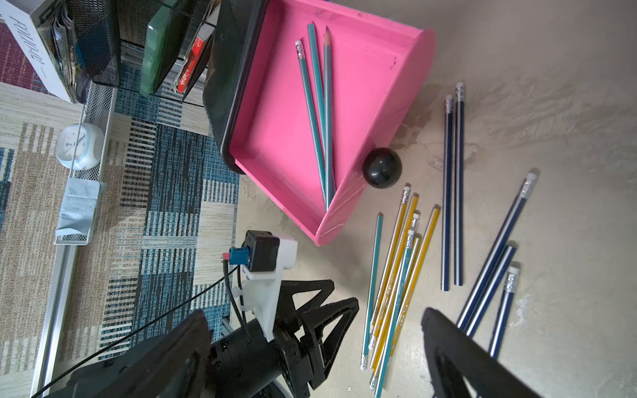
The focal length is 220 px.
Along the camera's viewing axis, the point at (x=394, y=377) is 10 in out.
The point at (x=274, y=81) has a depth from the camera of 11 in.
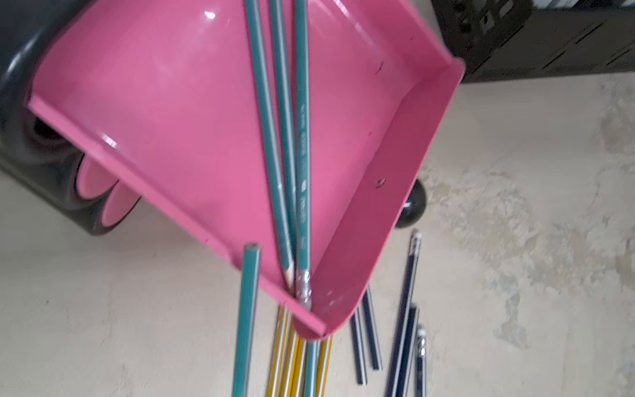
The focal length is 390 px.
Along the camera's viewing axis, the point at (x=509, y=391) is 13 in out.
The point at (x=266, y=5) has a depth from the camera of 8 in.
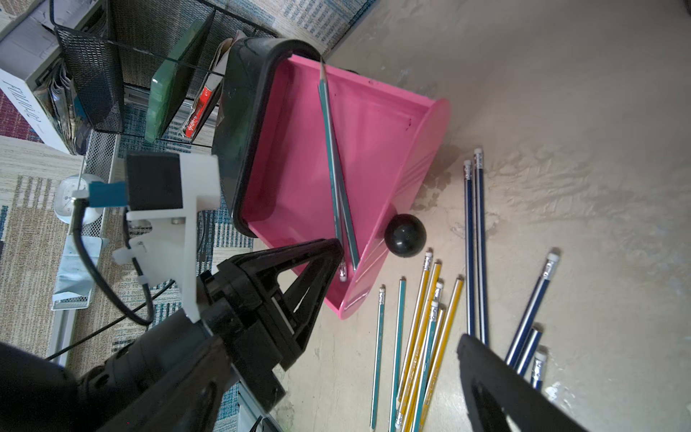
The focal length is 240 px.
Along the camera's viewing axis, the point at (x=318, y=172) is 10 in out.
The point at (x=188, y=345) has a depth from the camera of 5 in.
